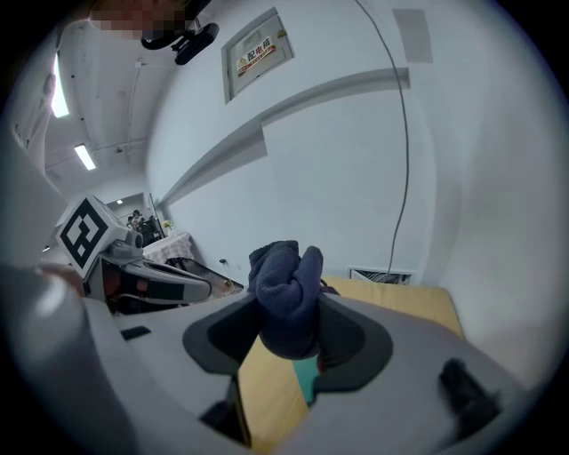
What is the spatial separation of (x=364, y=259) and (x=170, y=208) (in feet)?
10.928

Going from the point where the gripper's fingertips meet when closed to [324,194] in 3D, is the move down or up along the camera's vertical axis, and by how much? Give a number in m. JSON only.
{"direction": "up", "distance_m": 0.190}

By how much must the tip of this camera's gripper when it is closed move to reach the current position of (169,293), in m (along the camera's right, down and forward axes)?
(-0.119, 0.021, 0.002)

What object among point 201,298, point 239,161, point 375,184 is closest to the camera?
point 201,298

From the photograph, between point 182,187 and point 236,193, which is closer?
point 236,193

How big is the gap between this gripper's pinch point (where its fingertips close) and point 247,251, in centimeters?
115.4

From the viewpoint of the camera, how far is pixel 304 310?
87mm

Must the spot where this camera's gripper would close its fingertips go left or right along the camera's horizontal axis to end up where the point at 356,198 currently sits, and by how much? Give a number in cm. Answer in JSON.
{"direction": "right", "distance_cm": 29.2}

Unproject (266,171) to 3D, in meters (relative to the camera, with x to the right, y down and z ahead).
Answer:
(-0.118, -0.335, 0.793)

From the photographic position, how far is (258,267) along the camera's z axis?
120 millimetres

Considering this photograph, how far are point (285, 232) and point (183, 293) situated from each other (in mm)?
640

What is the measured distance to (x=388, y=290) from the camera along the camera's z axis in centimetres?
37.3

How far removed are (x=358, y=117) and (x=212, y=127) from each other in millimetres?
870

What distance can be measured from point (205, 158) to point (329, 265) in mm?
1179

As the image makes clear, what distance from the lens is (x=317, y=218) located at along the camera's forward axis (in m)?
0.614

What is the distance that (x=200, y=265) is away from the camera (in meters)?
2.337

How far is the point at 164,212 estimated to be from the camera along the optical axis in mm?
2720

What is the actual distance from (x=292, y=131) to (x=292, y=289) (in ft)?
2.076

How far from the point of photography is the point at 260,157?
0.781 metres

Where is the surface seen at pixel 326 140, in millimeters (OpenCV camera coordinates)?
(165, -340, 470)

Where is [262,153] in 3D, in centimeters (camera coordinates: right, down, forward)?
(-13.9, -44.8, 76.1)

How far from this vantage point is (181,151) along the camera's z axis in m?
1.052

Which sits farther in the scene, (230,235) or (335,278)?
(230,235)

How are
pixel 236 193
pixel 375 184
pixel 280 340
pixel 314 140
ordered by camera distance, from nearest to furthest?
pixel 280 340 < pixel 375 184 < pixel 314 140 < pixel 236 193

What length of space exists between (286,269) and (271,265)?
0.043ft

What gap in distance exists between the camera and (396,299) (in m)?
0.326

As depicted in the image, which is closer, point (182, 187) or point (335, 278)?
point (335, 278)
